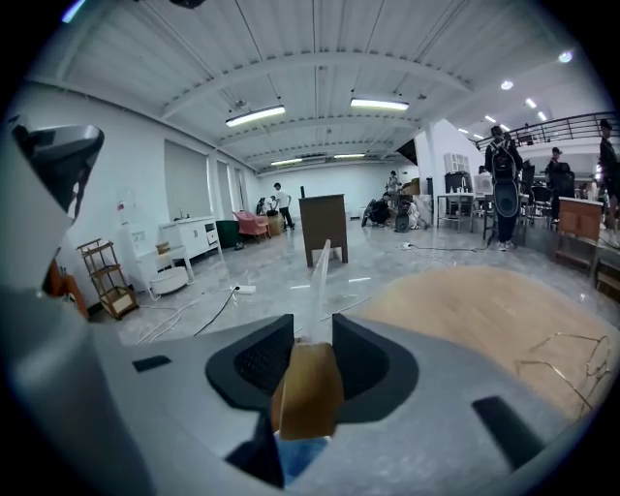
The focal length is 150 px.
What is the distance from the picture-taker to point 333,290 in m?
1.11

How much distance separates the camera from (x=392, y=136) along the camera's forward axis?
3782 mm

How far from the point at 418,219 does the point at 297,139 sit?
4.10 meters

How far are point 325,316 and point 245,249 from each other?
253.3 centimetres

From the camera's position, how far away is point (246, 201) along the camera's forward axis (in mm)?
5044

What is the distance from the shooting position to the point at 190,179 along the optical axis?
8.705 feet

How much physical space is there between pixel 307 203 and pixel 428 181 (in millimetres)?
4115

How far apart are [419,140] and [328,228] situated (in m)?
4.55

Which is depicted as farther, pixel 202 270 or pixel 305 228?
pixel 202 270

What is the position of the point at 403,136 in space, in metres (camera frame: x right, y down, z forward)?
(2.857, -3.347, 3.512)

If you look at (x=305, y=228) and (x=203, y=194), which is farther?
(x=203, y=194)

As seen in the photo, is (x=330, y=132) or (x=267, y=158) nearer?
(x=330, y=132)

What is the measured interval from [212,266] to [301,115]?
3.68 metres

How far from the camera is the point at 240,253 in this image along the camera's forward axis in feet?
8.49

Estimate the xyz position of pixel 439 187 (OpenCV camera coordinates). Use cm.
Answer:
(314.6, -137.0, 279.9)

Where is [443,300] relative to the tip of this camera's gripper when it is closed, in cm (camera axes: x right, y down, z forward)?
(26.3, 6.1, 11.0)

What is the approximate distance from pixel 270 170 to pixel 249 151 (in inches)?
53.57

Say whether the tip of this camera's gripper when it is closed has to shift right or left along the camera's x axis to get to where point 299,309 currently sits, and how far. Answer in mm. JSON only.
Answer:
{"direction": "left", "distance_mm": 77}

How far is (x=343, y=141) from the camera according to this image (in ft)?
14.34

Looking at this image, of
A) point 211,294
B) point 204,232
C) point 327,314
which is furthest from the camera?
point 204,232

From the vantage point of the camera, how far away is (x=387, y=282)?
1.09 m

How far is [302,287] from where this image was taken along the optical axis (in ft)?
3.96

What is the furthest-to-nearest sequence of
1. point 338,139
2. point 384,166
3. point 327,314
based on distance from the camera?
point 384,166
point 338,139
point 327,314

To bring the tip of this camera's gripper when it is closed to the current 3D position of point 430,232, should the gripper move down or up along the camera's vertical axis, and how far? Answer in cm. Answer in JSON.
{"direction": "up", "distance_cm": 24.9}

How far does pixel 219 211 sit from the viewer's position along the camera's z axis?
141.19 inches

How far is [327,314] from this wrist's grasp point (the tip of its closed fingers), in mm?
847

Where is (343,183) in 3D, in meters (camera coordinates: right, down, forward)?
(1.236, -2.356, 5.490)
